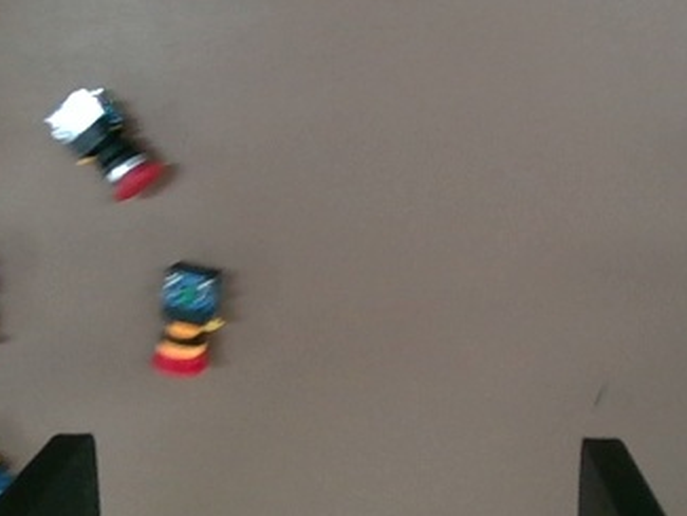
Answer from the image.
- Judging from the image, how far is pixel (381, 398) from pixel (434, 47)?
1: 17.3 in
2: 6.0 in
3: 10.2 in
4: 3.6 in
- 3
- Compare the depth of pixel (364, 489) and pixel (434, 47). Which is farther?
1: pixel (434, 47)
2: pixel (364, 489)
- 2
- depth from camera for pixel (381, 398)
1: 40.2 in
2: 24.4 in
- 2
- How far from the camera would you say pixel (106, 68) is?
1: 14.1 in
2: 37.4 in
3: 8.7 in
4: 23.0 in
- 4
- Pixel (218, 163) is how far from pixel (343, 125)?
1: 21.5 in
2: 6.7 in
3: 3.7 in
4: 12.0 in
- 3
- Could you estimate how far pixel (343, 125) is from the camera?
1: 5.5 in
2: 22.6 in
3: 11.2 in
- 2
